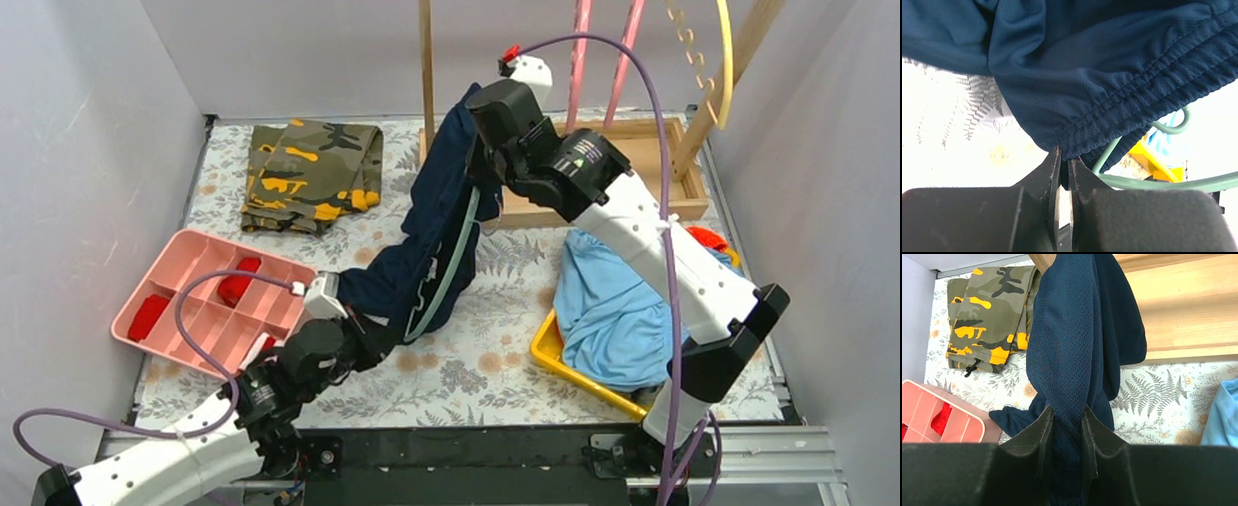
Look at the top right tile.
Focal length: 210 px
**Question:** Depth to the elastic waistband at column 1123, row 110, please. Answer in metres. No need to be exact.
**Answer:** 0.12 m

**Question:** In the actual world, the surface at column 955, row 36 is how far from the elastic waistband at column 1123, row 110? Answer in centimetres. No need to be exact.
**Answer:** 15 cm

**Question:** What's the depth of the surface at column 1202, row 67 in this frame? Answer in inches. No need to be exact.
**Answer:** 4 in

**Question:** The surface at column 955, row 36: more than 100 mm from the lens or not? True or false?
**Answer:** True

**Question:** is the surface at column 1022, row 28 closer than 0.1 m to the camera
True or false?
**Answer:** False

